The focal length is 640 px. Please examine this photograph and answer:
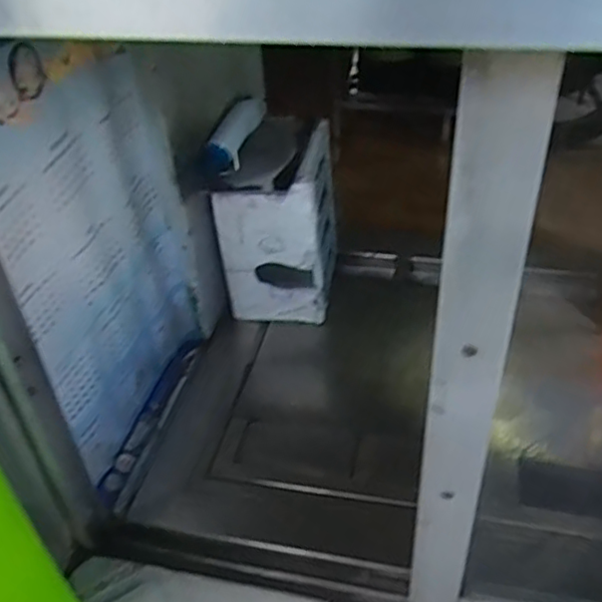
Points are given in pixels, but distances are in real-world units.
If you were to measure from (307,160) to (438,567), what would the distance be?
0.593 metres

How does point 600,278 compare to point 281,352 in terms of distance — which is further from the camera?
point 600,278

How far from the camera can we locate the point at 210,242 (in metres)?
0.978

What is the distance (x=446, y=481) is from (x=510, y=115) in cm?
31.6

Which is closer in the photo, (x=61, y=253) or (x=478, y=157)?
(x=478, y=157)

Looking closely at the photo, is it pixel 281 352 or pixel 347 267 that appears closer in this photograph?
pixel 281 352

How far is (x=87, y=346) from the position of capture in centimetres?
74.4

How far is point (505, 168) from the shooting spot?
347 millimetres

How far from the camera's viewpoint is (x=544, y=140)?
1.097 ft

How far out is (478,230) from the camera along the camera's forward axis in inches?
14.66

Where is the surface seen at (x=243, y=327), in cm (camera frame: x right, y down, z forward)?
(-9.6, 4.4, 106.9)

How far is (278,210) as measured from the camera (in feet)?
3.085

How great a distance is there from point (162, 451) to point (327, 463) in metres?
0.224

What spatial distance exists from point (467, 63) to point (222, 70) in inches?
30.13

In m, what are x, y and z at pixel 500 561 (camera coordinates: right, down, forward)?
(0.227, 0.296, 0.729)

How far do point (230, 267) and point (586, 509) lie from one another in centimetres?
59.8

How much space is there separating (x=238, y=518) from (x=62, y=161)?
489 millimetres

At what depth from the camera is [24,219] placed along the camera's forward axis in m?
0.610

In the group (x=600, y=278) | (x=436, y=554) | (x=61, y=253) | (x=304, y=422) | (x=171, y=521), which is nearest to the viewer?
(x=436, y=554)

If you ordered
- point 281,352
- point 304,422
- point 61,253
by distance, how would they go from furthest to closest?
point 281,352, point 304,422, point 61,253

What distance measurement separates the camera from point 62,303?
69.6cm

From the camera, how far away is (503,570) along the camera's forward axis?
73.1cm

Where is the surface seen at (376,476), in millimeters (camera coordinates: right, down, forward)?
(97, 226, 824)
